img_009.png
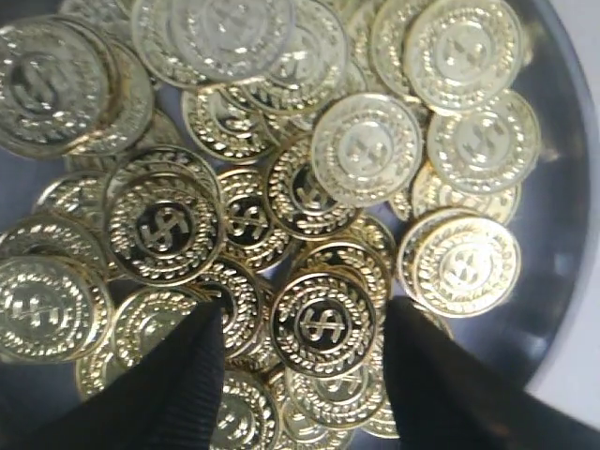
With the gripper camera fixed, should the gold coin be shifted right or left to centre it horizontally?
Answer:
left
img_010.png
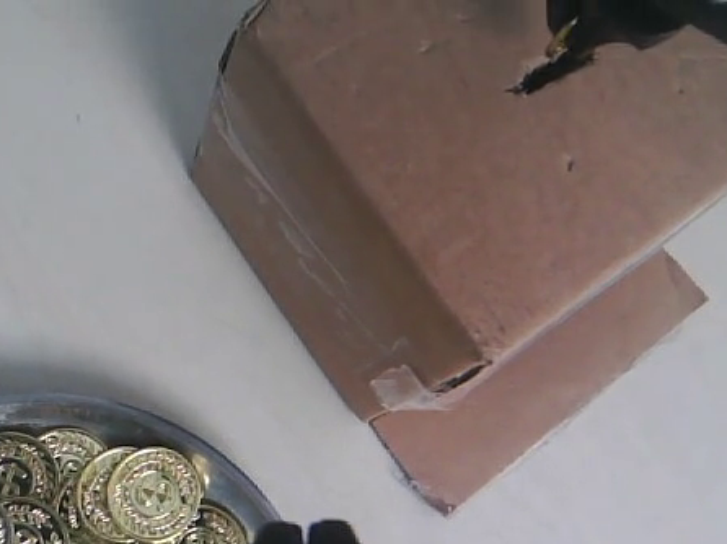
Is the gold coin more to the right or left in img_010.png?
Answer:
left
